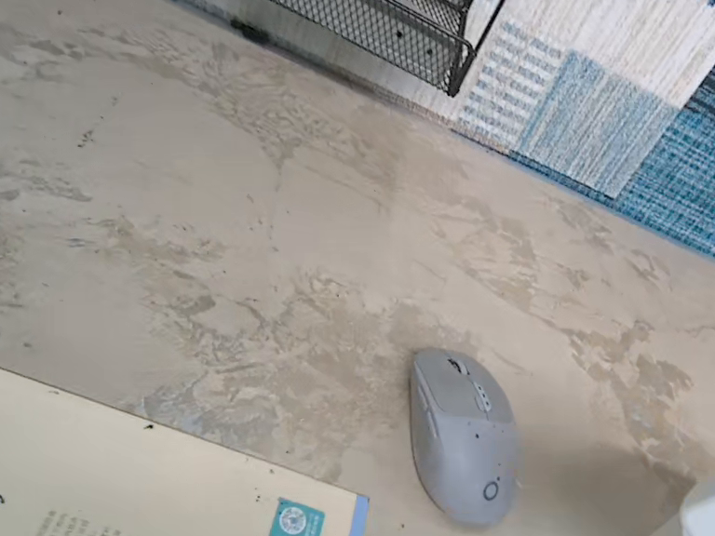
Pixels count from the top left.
1. Find a grey mouse. Give the pixel, then the depth in millimetres.
(465, 440), 338 mm
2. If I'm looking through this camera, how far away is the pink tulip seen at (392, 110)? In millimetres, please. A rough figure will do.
Pink tulip not found
3. I'd like to know which is nearer the camera: pixel (459, 402) or pixel (248, 52).
pixel (459, 402)
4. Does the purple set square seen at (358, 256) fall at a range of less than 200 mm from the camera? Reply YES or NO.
Purple set square not found
